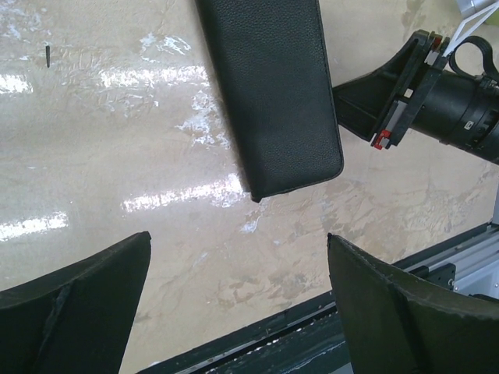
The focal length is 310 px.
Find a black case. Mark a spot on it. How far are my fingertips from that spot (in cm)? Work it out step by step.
Where the fingertips would meet: pixel (237, 239), depth ≈ 14.8 cm
Black case: pixel (266, 44), depth ≈ 28.7 cm
Forward = object depth - fingertip depth = 28.7 - 14.8 = 13.9 cm
Right of the fingertips ≈ 1.9 cm
Down from the fingertips ≈ -16.2 cm
Straight-line distance = sqrt(forward^2 + right^2 + down^2) = sqrt(13.9^2 + 1.9^2 + (-16.2)^2) = 21.4 cm
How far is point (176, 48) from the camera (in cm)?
28.6
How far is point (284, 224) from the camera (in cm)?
39.2
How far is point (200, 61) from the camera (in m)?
0.30
